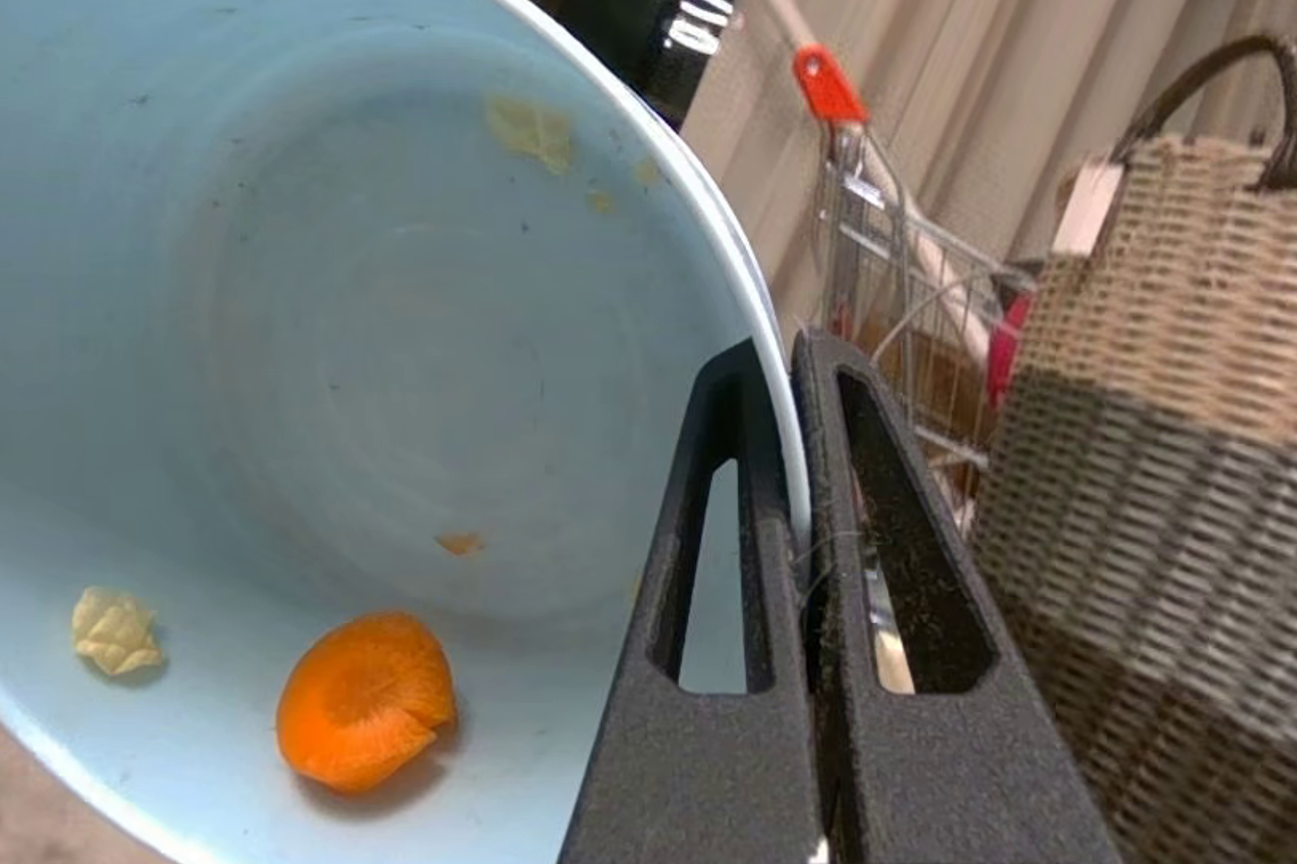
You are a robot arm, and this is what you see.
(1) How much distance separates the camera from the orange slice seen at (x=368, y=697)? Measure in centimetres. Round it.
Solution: About 15 cm.
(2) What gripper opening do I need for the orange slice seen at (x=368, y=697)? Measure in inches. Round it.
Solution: About 1 in.
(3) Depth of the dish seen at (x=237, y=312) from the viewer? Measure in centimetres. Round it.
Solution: About 16 cm.
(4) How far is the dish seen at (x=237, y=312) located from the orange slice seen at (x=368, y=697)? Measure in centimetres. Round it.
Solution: About 6 cm.
